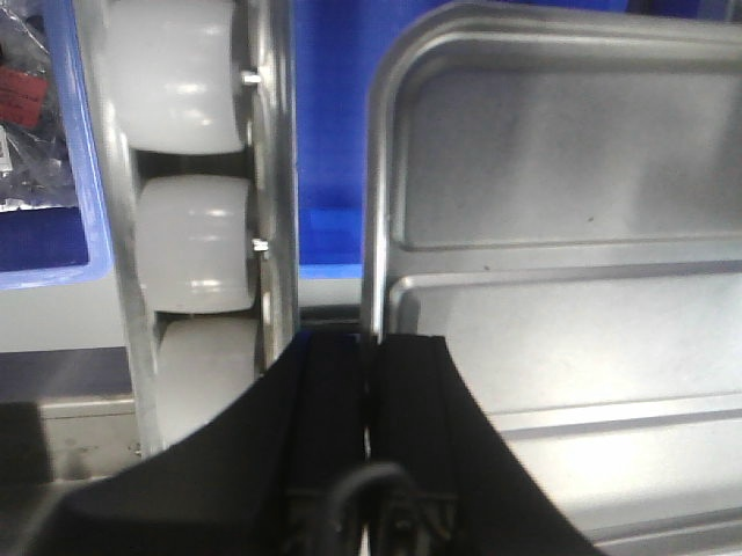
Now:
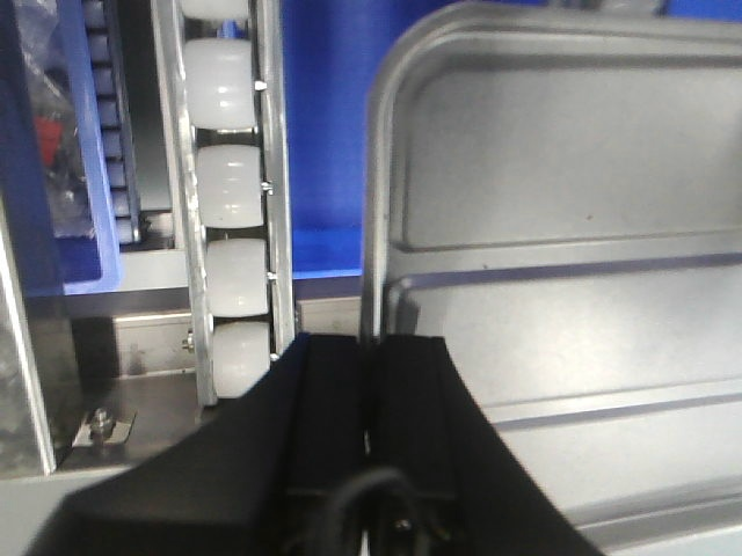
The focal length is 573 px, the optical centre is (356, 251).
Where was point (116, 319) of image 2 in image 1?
[43, 405]
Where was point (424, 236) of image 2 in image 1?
moved
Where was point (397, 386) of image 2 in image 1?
on the gripper
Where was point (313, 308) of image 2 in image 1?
hidden
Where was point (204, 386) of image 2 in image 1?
hidden
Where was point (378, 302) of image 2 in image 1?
moved
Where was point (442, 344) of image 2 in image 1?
on the gripper
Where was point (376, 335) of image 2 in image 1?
on the gripper
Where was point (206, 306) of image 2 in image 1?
[164, 422]
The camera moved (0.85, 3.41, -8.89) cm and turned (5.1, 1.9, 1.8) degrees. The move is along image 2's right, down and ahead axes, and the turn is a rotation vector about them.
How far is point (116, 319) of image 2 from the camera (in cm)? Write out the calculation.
Match in image 1: (43, 405)
Lens distortion: small
With the camera's turn undone = (43, 405) rotated by (-5.1, -1.9, -1.8) degrees = (14, 475)
Shift in y = 475 - 319 = 156 px
Pixels from centre = 475 - 251 = 224 px
Depth = (focal length * move down - pixels from centre * move ahead) / shift = (573 * 3.41 - 224 * (-8.89)) / 156 = (1953.93 - (-1991.36)) / 156 = 3945.29 / 156 = 25.3 cm
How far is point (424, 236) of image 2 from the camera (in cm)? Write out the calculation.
Match in image 1: it moved, so can't triangulate
Depth ≈ 13.0 cm
